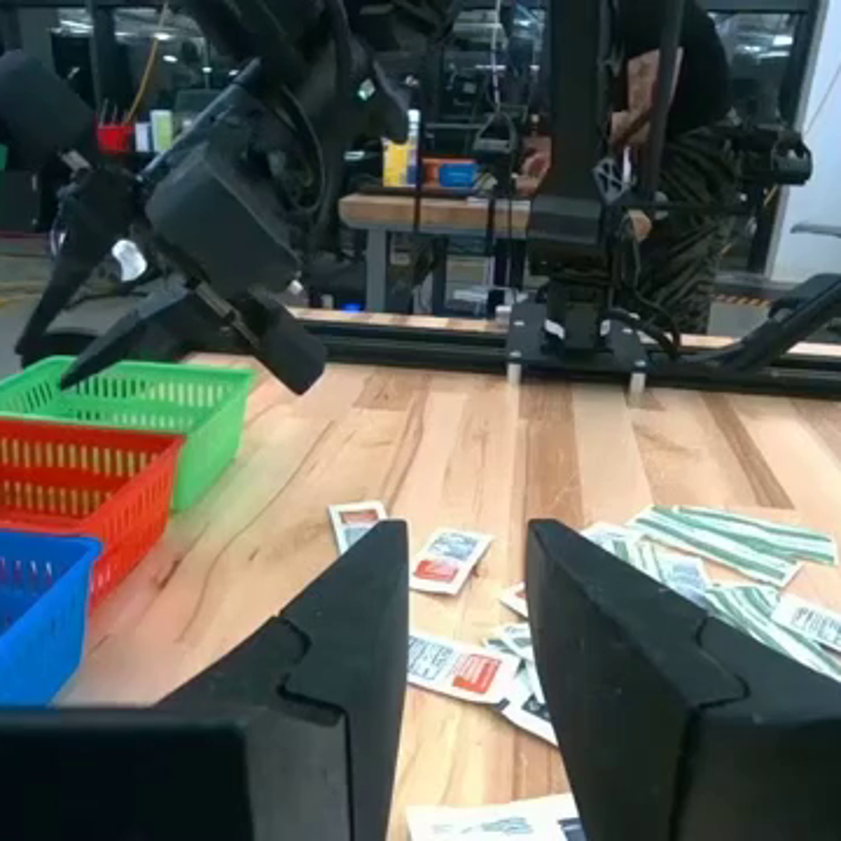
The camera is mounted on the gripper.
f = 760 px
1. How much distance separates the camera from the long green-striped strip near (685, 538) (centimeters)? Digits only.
43
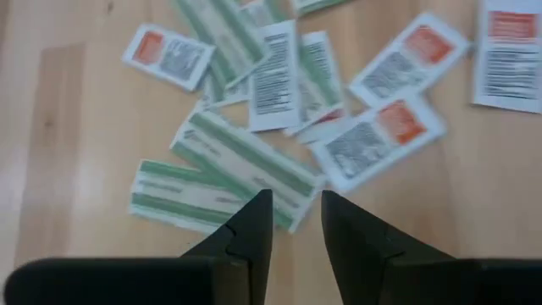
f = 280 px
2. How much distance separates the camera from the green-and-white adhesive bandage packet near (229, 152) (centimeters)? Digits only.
16
